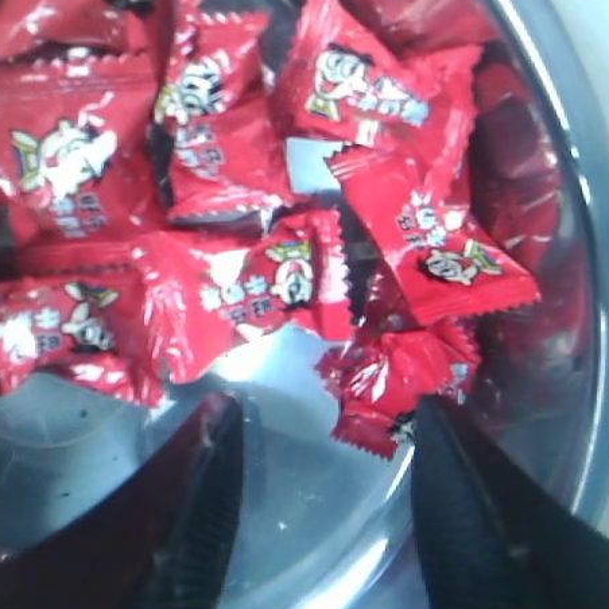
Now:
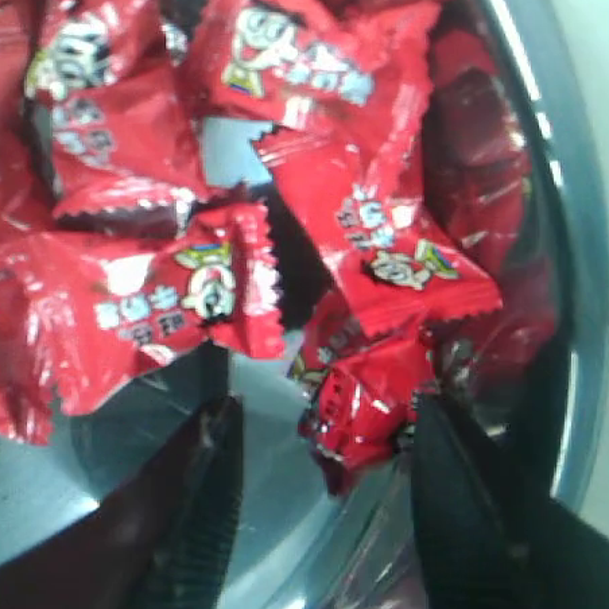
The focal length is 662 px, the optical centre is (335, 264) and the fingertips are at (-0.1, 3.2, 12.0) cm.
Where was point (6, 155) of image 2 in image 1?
[136, 169]
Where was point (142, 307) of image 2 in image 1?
[238, 293]
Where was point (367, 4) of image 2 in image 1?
[422, 46]
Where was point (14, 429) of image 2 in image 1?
[132, 393]
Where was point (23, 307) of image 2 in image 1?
[142, 293]
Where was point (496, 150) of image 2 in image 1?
[533, 166]
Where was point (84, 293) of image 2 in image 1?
[191, 281]
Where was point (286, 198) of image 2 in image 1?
[354, 205]
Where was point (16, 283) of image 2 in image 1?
[137, 273]
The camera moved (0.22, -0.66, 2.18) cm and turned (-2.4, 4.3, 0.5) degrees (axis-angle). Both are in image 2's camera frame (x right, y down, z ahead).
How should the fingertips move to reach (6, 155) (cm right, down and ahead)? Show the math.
In image 1: (136, 169)
Lens distortion: small
With the camera's turn undone = (136, 169) rotated by (2.4, -4.3, -0.5) degrees = (78, 140)
Disparity in x = 78 - 6 = 72 px
Pixels from centre = 78 - 335 = -257 px
Depth = (focal length * move right - pixels from centre * move ahead) / disparity = (662 * 0.22 - (-257) * 2.18) / 72 = (145.64 - (-560.26)) / 72 = 705.9 / 72 = 9.8 cm
Right of the camera = (x - centre x) * depth / focal length = (6 - 335) * 9.8 / 662 = -4.9 cm
Down from the camera = (y - centre y) * depth / focal length = (155 - 264) * 9.8 / 662 = -1.6 cm
Offset = (right, down, depth) - fingertips = (-4.9, -1.6, 9.8) - (-0.1, 3.2, 12.0) = (-4.8, -4.8, -2.2) cm
Is that point where the fingertips would close? no
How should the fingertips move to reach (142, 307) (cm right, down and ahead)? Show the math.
In image 1: (238, 293)
Lens distortion: small
With the camera's turn undone = (238, 293) rotated by (2.4, -4.3, -0.5) degrees = (187, 267)
Disparity in x = 187 - 142 = 45 px
Pixels from centre = 187 - 335 = -148 px
Depth = (focal length * move right - pixels from centre * move ahead) / disparity = (662 * 0.22 - (-148) * 2.18) / 45 = (145.64 - (-322.64)) / 45 = 468.28 / 45 = 10.4 cm
Right of the camera = (x - centre x) * depth / focal length = (142 - 335) * 10.4 / 662 = -3.0 cm
Down from the camera = (y - centre y) * depth / focal length = (307 - 264) * 10.4 / 662 = 0.7 cm
Offset = (right, down, depth) - fingertips = (-3.0, 0.7, 10.4) - (-0.1, 3.2, 12.0) = (-2.9, -2.5, -1.6) cm
Is that point where the fingertips would close? no
